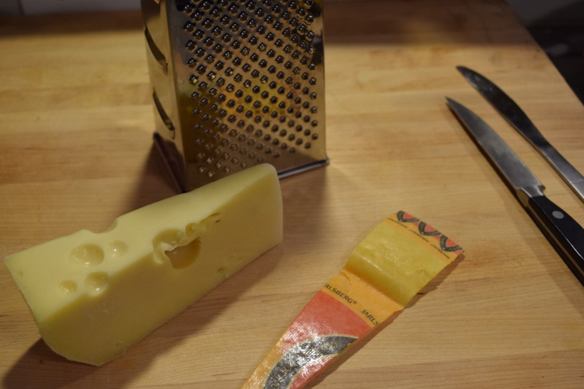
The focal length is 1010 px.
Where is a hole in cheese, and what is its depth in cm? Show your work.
Position in the image: (176, 248)
Endpoints: (152, 244), (199, 251)
Apparent size = √((199 - 152)² + (251 - 244)²) = 48 px
Physical size ≈ 2.3 cm
Distance = focal length · physical size / apparent size = 1010 · 2.3 / 48 = 48.4 cm
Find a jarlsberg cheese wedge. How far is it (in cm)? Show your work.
Position in the image: (145, 265)
Endpoints: (35, 318), (281, 197)
Apparent size = √((281 - 35)² + (318 - 197)²) = 274 px
Physical size ≈ 12.9 cm
Distance = focal length · physical size / apparent size = 1010 · 12.9 / 274 = 47.6 cm
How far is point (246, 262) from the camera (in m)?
0.522
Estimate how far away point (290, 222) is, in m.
0.549
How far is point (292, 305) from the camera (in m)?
0.501
